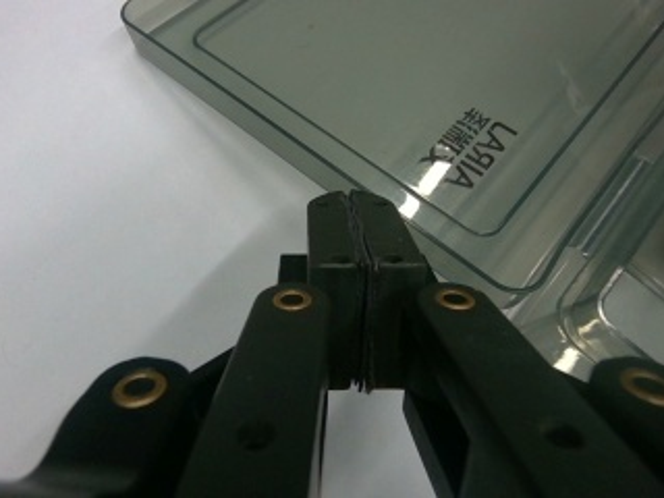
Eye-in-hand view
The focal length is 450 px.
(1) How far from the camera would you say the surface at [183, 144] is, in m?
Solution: 0.13m
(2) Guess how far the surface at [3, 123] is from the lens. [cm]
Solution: 12cm
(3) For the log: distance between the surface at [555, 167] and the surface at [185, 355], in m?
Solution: 0.12m
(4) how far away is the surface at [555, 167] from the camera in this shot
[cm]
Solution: 14cm
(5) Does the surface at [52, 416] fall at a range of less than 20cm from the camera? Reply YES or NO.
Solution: YES
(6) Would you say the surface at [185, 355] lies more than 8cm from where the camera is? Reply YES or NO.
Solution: YES
